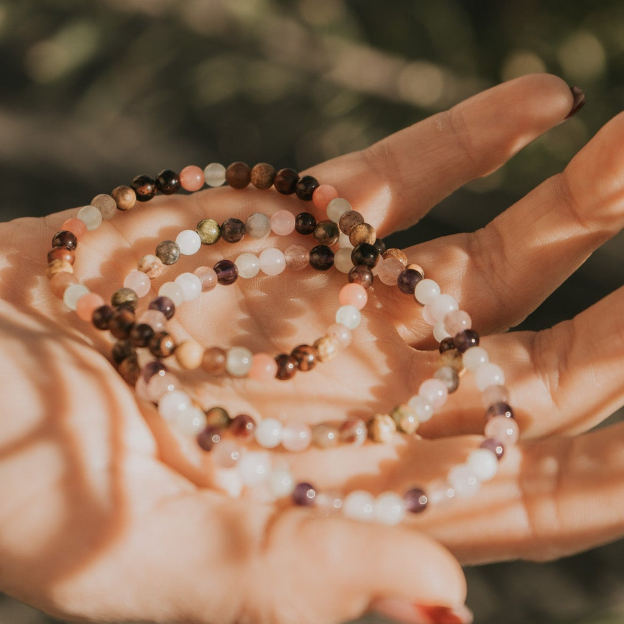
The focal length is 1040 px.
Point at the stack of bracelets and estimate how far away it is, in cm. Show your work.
Position in the image: (283, 364)
Edges: (66, 222), (499, 458)
Size in pixels = sqrt((499 - 66)^2 + (458 - 222)^2) = 493 px
Physical size ≈ 10.5 cm
Depth = focal length * physical size / size in pixels = 1040 * 10.5 / 493 = 22.2 cm
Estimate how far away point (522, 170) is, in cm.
29.3
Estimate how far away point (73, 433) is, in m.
0.192
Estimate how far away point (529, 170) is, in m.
0.292
